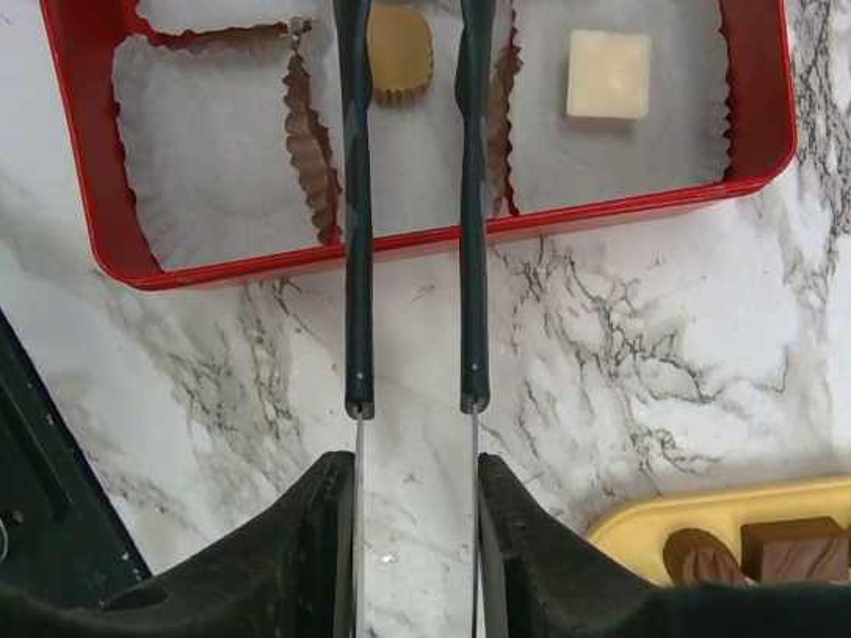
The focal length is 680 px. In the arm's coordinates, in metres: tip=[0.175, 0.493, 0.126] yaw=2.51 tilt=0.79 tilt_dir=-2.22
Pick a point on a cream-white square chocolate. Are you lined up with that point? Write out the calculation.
Cream-white square chocolate: pixel (607, 74)
Where the gripper would land if it went straight down: (422, 407)
Error right in the image: about 0.062 m
Error up in the image: about 0.113 m
Image right, in the arm's axes = (cos(yaw), sin(yaw)) = (cos(2.51), sin(2.51)) = (-0.807, 0.590)
Image up, in the arm's axes = (-sin(yaw), cos(yaw)) = (-0.590, -0.807)
Move = error right * image right + error up * image up = 0.062 * (-0.807, 0.590) + 0.113 * (-0.590, -0.807) = (-0.117, -0.055) m
New position = tip + move = (0.175, 0.493) + (-0.117, -0.055) = (0.058, 0.438) m
Distance to move = sqrt((-0.117)^2 + (-0.055)^2) = 0.129 m
Lined up (within 0.02 m)? 0.129 >= 0.02, so no
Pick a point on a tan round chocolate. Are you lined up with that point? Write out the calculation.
Tan round chocolate: pixel (400, 54)
Where the gripper would land if it went straight down: (422, 407)
Error right in the image: about -0.006 m
Error up in the image: about 0.120 m
Image right, in the arm's axes = (cos(yaw), sin(yaw)) = (cos(2.51), sin(2.51)) = (-0.807, 0.590)
Image up, in the arm's axes = (-sin(yaw), cos(yaw)) = (-0.590, -0.807)
Move = error right * image right + error up * image up = -0.006 * (-0.807, 0.590) + 0.120 * (-0.590, -0.807) = (-0.066, -0.100) m
New position = tip + move = (0.175, 0.493) + (-0.066, -0.100) = (0.109, 0.393) m
Distance to move = sqrt((-0.066)^2 + (-0.100)^2) = 0.120 m
Lined up (within 0.02 m)? 0.120 >= 0.02, so no
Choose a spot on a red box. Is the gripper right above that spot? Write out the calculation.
Red box: pixel (431, 237)
Where the gripper would land if it went straight down: (422, 407)
Error right in the image: about 0.004 m
Error up in the image: about 0.056 m
Image right, in the arm's axes = (cos(yaw), sin(yaw)) = (cos(2.51), sin(2.51)) = (-0.807, 0.590)
Image up, in the arm's axes = (-sin(yaw), cos(yaw)) = (-0.590, -0.807)
Move = error right * image right + error up * image up = 0.004 * (-0.807, 0.590) + 0.056 * (-0.590, -0.807) = (-0.036, -0.043) m
New position = tip + move = (0.175, 0.493) + (-0.036, -0.043) = (0.139, 0.450) m
Distance to move = sqrt((-0.036)^2 + (-0.043)^2) = 0.056 m
Lined up (within 0.02 m)? 0.056 >= 0.02, so no
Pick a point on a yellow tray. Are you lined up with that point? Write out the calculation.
Yellow tray: pixel (776, 494)
Where the gripper would land if it went straight down: (422, 407)
Error right in the image: about 0.135 m
Error up in the image: about -0.034 m
Image right, in the arm's axes = (cos(yaw), sin(yaw)) = (cos(2.51), sin(2.51)) = (-0.807, 0.590)
Image up, in the arm's axes = (-sin(yaw), cos(yaw)) = (-0.590, -0.807)
Move = error right * image right + error up * image up = 0.135 * (-0.807, 0.590) + (-0.034) * (-0.590, -0.807) = (-0.089, 0.107) m
New position = tip + move = (0.175, 0.493) + (-0.089, 0.107) = (0.086, 0.600) m
Distance to move = sqrt((-0.089)^2 + 0.107^2) = 0.139 m
Lined up (within 0.02 m)? 0.139 >= 0.02, so no
